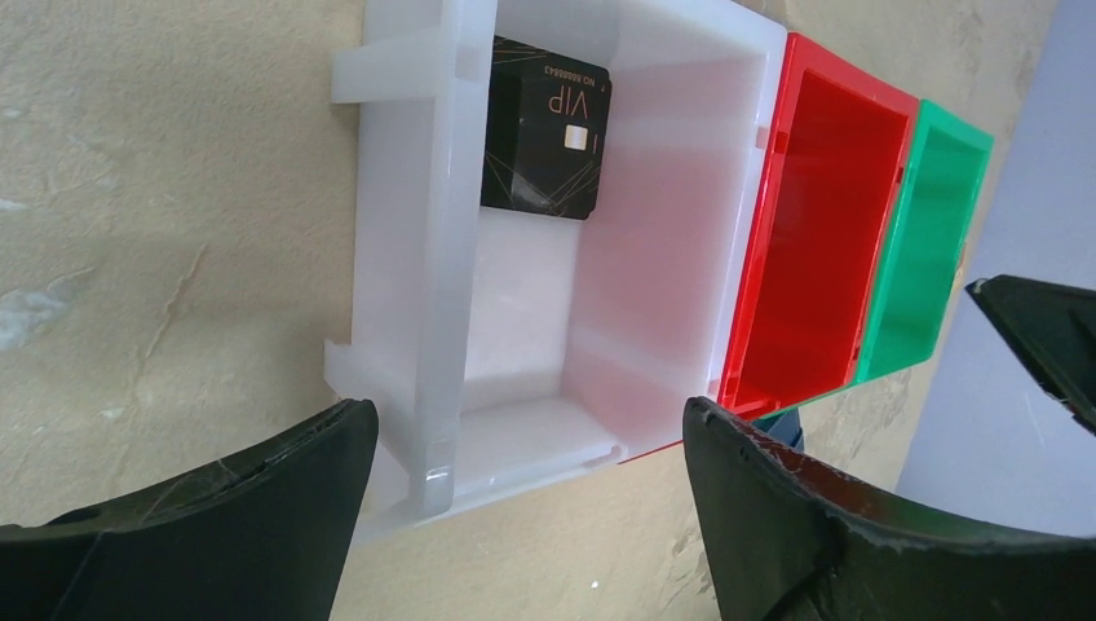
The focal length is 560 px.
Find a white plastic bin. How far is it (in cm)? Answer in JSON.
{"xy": [530, 355], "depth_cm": 24.1}
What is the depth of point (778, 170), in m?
0.19
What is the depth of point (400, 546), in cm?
23.2
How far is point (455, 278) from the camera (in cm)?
13.0
